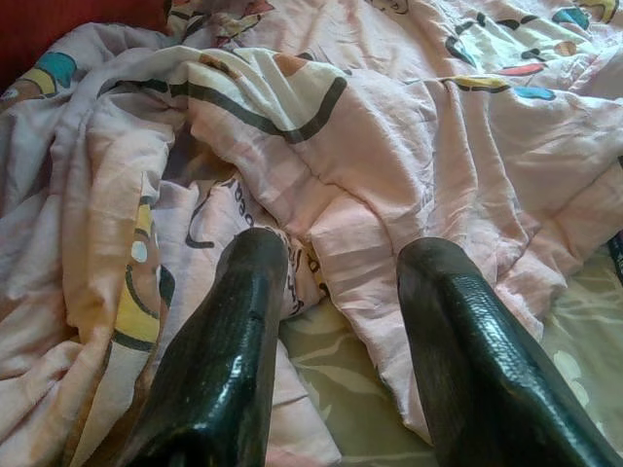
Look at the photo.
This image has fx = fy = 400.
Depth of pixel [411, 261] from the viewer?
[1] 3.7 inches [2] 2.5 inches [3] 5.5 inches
[1]
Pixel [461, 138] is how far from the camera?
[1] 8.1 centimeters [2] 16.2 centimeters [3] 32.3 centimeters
[3]
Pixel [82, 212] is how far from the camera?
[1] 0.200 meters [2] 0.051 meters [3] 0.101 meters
[1]
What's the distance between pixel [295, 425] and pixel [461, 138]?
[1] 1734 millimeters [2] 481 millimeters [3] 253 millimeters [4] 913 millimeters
[3]
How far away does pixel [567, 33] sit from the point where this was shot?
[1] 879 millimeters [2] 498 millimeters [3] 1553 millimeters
[2]
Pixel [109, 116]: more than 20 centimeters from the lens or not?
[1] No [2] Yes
[2]
